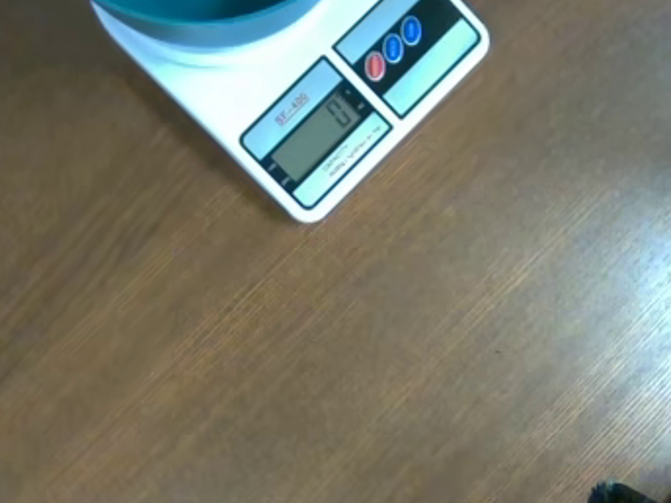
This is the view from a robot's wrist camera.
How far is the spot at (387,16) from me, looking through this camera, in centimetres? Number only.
36.1

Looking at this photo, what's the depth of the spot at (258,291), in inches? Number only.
14.1

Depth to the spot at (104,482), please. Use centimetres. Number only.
33.8

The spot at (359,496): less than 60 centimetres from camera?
yes

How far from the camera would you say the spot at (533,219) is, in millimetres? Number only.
374

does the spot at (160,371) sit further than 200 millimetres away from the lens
yes

